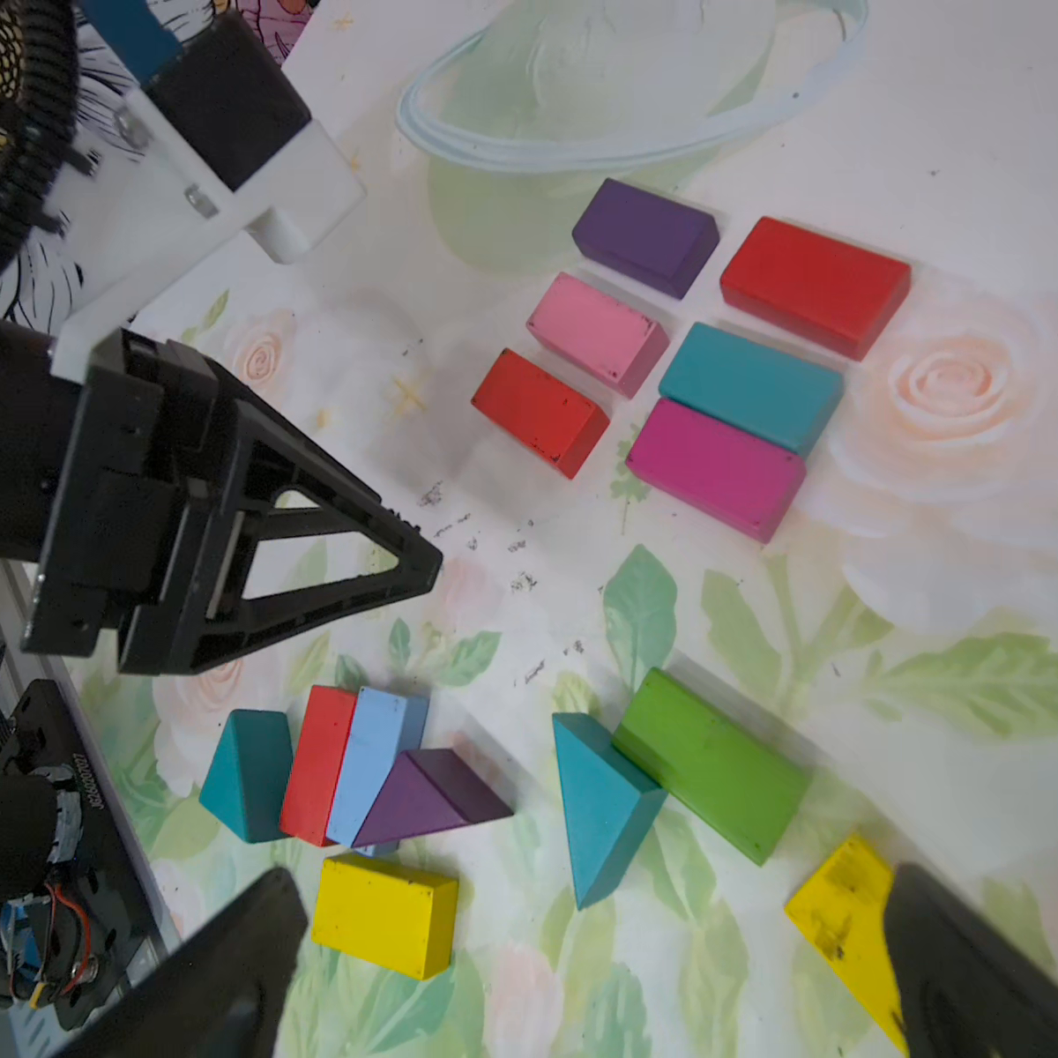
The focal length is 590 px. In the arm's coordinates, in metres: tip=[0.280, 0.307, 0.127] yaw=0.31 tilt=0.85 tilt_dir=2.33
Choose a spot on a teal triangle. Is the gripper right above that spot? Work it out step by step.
Teal triangle: at (602, 807)
Spot straight below the gripper: (740, 815)
Offset right in the image ≈ -0.040 m
Offset up in the image ≈ 0.001 m
Image right, in the arm's axes = (cos(yaw), sin(yaw)) = (cos(0.31), sin(0.31)) = (0.952, 0.305)
Image up, in the arm's axes = (-sin(yaw), cos(yaw)) = (-0.305, 0.952)
Move = offset right × image right + offset up × image up = -0.040 × (0.952, 0.305) + 0.001 × (-0.305, 0.952) = (-0.038, -0.011) m
Target = tip + move = (0.280, 0.307) + (-0.038, -0.011) = (0.242, 0.296) m
Distance to move = √((-0.038)² + (-0.011)²) = 0.040 m
Lined up (within 0.02 m)? 0.040 ≥ 0.02, so no
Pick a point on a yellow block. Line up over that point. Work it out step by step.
Yellow block: at (845, 917)
Spot straight below the gripper: (740, 815)
Offset right in the image ≈ 0.028 m
Offset up in the image ≈ -0.023 m
Image right, in the arm's axes = (cos(yaw), sin(yaw)) = (cos(0.31), sin(0.31)) = (0.952, 0.305)
Image up, in the arm's axes = (-sin(yaw), cos(yaw)) = (-0.305, 0.952)
Move = offset right × image right + offset up × image up = 0.028 × (0.952, 0.305) + (-0.023) × (-0.305, 0.952) = (0.034, -0.013) m
Target = tip + move = (0.280, 0.307) + (0.034, -0.013) = (0.314, 0.294) m
Distance to move = √(0.034² + (-0.013)²) = 0.036 m
Lined up before moving (within 0.02 m)? 0.036 ≥ 0.02, so no
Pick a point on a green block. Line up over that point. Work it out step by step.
Green block: at (712, 761)
Spot straight below the gripper: (740, 815)
Offset right in the image ≈ -0.008 m
Offset up in the image ≈ 0.014 m
Image right, in the arm's axes = (cos(yaw), sin(yaw)) = (cos(0.31), sin(0.31)) = (0.952, 0.305)
Image up, in the arm's axes = (-sin(yaw), cos(yaw)) = (-0.305, 0.952)
Move = offset right × image right + offset up × image up = -0.008 × (0.952, 0.305) + 0.014 × (-0.305, 0.952) = (-0.012, 0.011) m
Target = tip + move = (0.280, 0.307) + (-0.012, 0.011) = (0.268, 0.318) m
Distance to move = √((-0.012)² + 0.011²) = 0.016 m
Lined up before moving (within 0.02 m)? 0.016 < 0.02, so yes
